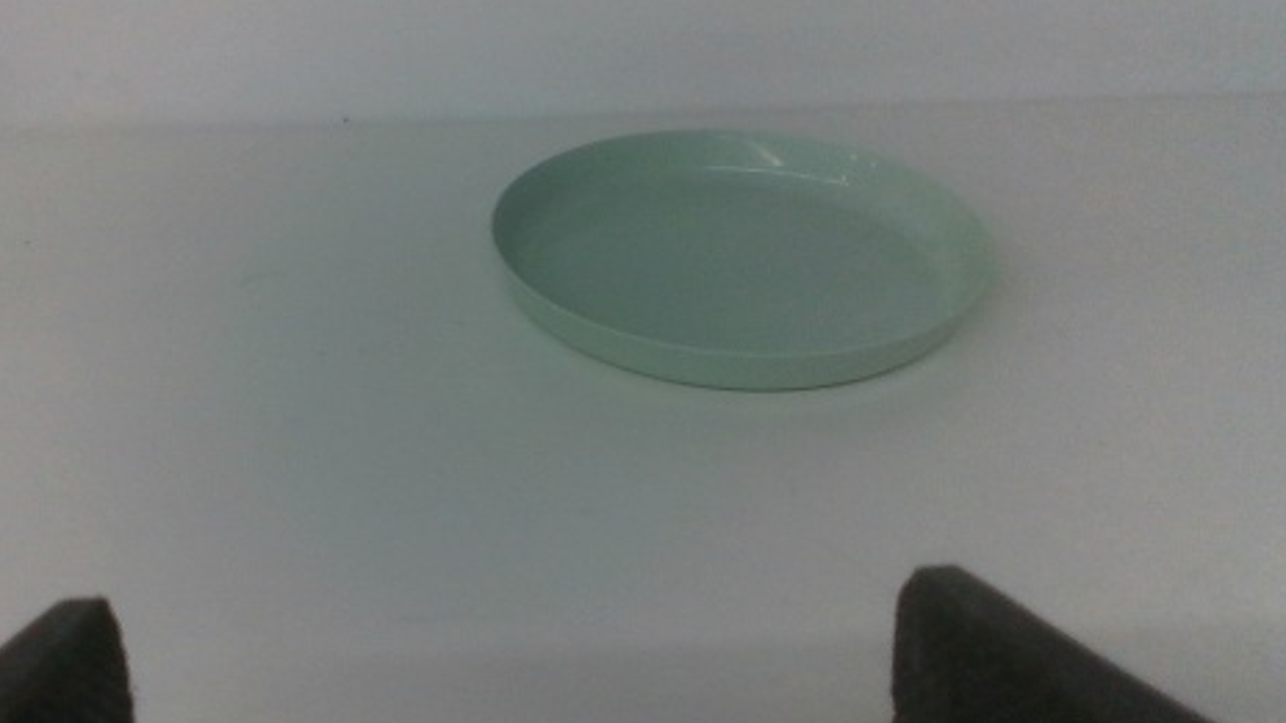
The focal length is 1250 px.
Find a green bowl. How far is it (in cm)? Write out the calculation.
Pixel: (738, 259)
Edges: (503, 260), (990, 260)
Size in pixels = 990 - 503 = 487 px
Actual size: about 18.5 cm
Depth = focal length * actual size / size in pixels = 1250 * 18.5 / 487 = 47.5 cm
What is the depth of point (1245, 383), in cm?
42.7
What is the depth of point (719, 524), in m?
0.366
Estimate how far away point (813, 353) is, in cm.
41.0
